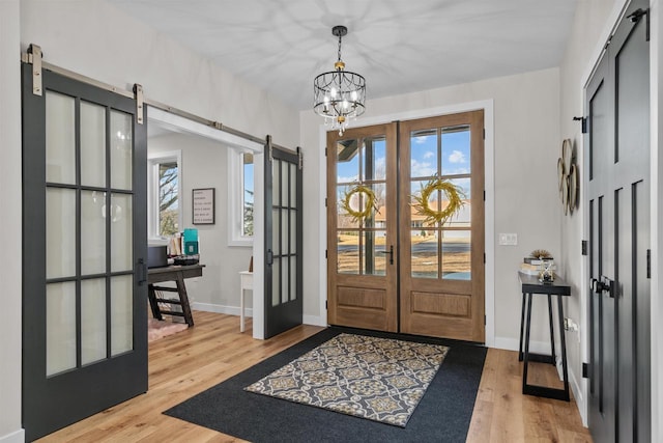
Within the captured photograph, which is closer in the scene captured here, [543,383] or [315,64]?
[543,383]

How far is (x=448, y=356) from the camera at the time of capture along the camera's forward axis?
12.4 ft

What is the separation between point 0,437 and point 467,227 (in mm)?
3864

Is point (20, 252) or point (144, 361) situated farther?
point (144, 361)

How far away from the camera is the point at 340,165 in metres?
4.82

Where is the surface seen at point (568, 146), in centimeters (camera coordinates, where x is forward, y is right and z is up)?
(305, 178, 56)

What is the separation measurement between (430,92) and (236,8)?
2.32 m

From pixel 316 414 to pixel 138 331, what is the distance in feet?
4.54

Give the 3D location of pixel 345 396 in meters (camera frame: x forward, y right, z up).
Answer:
(2.84, 0.10, -1.23)

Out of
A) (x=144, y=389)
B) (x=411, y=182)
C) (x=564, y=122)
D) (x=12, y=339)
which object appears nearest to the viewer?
(x=12, y=339)

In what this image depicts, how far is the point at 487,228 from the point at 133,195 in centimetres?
321

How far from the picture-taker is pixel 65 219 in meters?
2.44

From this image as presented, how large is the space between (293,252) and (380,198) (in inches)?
48.5

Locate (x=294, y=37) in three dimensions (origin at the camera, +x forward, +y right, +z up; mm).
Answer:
(3172, -288, 1438)

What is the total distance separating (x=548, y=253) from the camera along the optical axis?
3.50 metres

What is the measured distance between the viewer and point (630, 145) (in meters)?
1.54

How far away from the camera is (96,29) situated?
264 centimetres

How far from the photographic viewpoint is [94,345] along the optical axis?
260cm

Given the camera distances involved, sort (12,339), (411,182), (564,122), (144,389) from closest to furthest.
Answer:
(12,339), (144,389), (564,122), (411,182)

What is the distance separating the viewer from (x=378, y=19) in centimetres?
288

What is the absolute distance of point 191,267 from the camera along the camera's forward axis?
4824 millimetres

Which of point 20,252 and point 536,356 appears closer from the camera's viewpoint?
point 20,252

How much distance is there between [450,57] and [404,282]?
7.53ft
